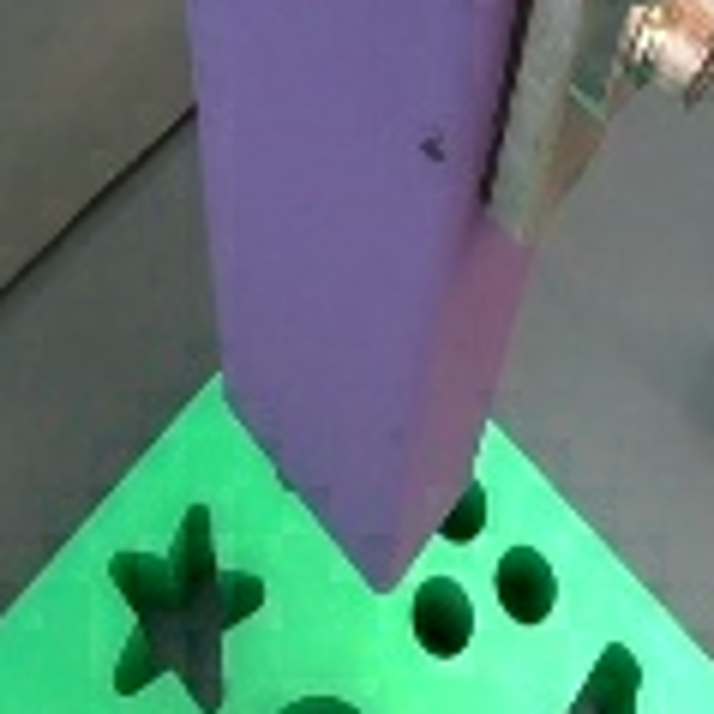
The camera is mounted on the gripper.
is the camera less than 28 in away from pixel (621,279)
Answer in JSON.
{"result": true}
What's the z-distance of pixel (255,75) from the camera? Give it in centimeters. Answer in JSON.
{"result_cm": 16.0}
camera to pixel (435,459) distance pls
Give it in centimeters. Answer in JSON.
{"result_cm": 20.8}
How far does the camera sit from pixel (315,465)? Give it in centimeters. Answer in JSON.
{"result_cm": 23.2}
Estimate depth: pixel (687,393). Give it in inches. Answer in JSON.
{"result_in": 17.2}
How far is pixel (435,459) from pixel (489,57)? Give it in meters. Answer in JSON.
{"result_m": 0.099}
